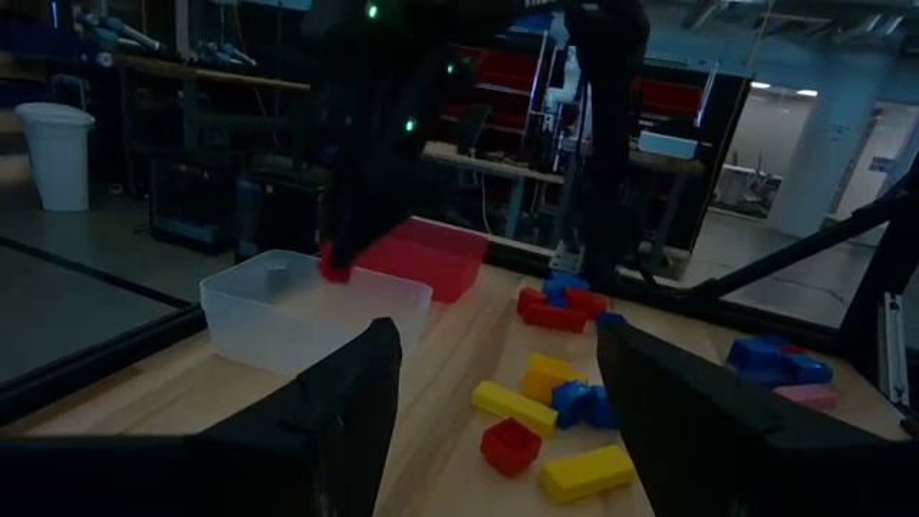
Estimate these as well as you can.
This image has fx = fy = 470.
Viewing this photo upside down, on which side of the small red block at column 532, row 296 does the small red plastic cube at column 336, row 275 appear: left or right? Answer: right
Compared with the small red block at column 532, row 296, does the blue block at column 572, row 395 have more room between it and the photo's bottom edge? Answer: no
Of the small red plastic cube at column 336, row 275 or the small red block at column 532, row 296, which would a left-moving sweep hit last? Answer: the small red plastic cube
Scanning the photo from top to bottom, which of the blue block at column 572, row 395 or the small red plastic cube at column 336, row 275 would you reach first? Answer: the small red plastic cube
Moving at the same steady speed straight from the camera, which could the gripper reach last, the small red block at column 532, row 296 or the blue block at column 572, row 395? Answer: the small red block
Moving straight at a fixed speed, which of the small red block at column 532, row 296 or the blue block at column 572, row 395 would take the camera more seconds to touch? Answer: the small red block
